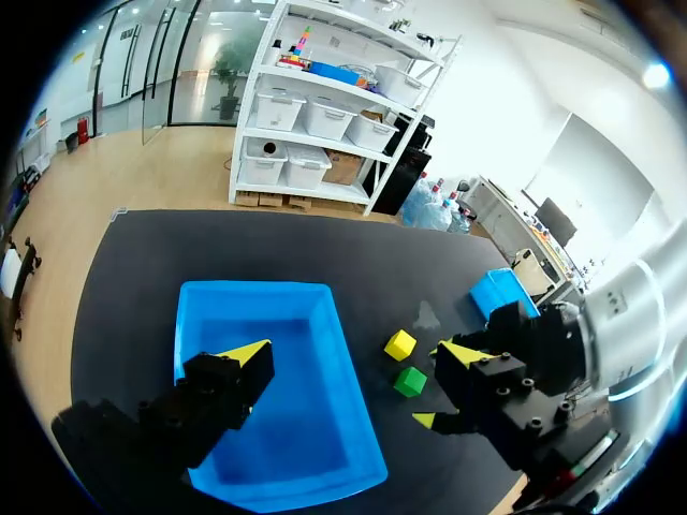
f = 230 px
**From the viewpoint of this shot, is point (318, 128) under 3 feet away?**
no

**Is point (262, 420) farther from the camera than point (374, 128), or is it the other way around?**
point (374, 128)

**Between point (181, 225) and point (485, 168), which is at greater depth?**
point (485, 168)

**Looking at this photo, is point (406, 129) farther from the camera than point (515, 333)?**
yes

